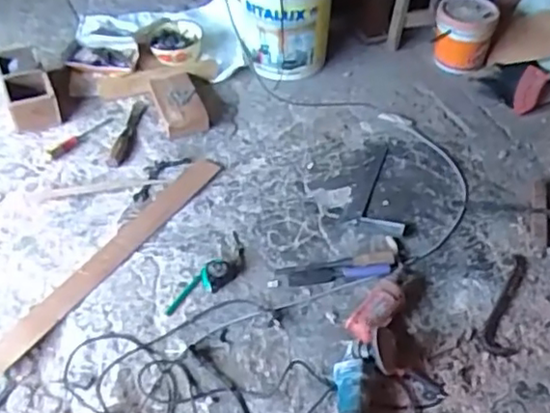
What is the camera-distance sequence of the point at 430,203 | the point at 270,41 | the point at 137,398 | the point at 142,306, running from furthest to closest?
the point at 270,41, the point at 430,203, the point at 142,306, the point at 137,398

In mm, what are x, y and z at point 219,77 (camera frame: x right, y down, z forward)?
(-171, -400, 2003)

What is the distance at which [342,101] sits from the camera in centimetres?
196.2

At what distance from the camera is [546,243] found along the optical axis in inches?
62.20

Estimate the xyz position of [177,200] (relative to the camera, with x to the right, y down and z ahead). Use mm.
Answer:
(-248, -17, 1670)

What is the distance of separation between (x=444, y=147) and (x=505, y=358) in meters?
0.714

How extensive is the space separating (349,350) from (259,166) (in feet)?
2.044

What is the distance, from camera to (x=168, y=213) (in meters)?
1.649

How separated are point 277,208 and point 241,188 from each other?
0.384 ft

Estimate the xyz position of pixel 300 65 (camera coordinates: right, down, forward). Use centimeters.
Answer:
(8.1, -44.4, 200.7)

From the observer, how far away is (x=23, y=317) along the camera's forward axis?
1.454 m

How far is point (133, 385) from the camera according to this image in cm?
133.9

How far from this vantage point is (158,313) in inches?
57.22

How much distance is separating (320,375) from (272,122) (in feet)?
2.743

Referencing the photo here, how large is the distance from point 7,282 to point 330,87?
42.54 inches

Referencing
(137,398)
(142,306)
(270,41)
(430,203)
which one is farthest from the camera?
(270,41)

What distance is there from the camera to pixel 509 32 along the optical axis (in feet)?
7.157

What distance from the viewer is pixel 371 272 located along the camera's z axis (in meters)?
1.509

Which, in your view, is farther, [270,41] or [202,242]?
[270,41]

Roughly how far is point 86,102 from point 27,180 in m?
0.295

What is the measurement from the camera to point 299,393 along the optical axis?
4.287 feet
